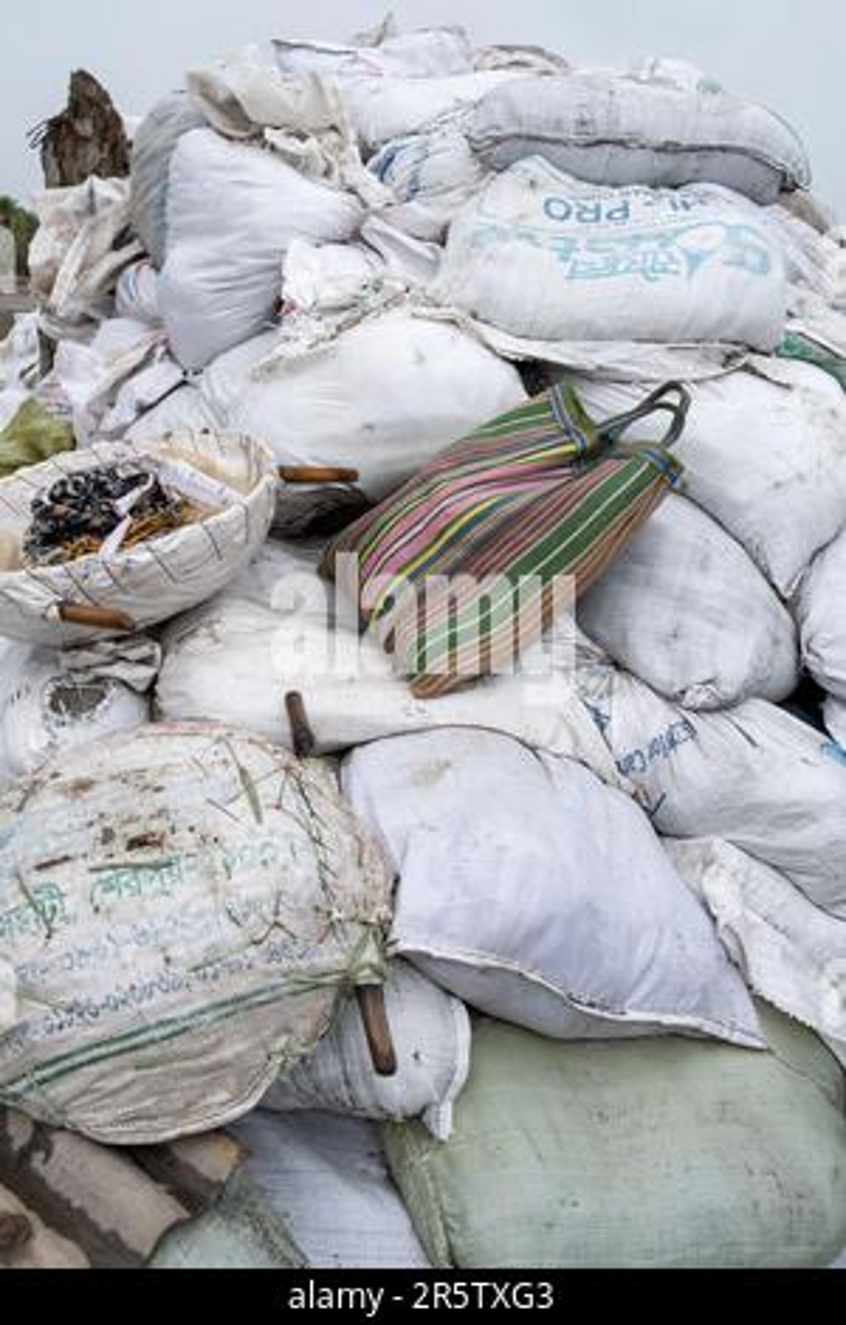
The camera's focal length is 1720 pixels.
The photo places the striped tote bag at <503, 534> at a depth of 2.43 m.
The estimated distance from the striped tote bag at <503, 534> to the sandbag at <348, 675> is 0.30 m.
